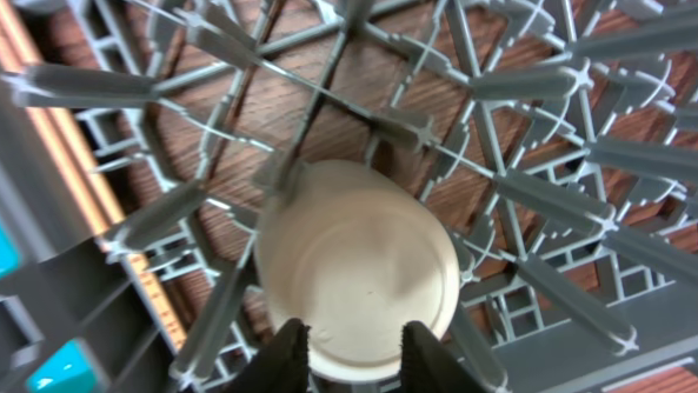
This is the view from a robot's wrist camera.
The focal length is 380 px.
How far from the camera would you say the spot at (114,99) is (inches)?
5.8 inches

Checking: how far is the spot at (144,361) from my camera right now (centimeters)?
19.4 centimeters

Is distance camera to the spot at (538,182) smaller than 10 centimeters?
No

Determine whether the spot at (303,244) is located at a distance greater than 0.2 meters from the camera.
No

